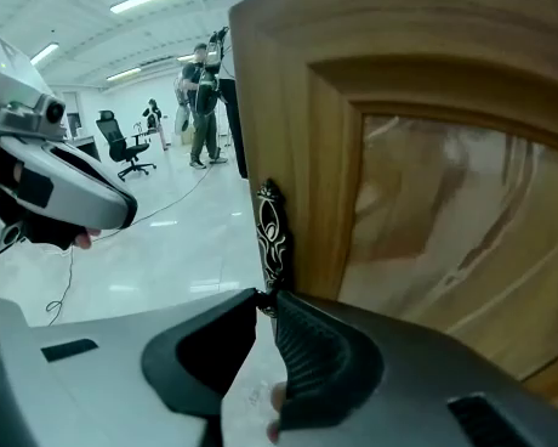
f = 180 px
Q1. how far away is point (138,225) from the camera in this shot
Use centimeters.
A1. About 114.6 cm.

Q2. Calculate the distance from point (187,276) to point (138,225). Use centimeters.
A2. That's roughly 72.3 cm.

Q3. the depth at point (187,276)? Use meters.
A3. Approximately 0.806 m.

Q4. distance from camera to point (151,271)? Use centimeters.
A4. That's 81.3 cm.

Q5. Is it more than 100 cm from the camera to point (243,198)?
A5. Yes.

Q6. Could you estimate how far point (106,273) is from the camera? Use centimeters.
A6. Looks like 76.2 cm.

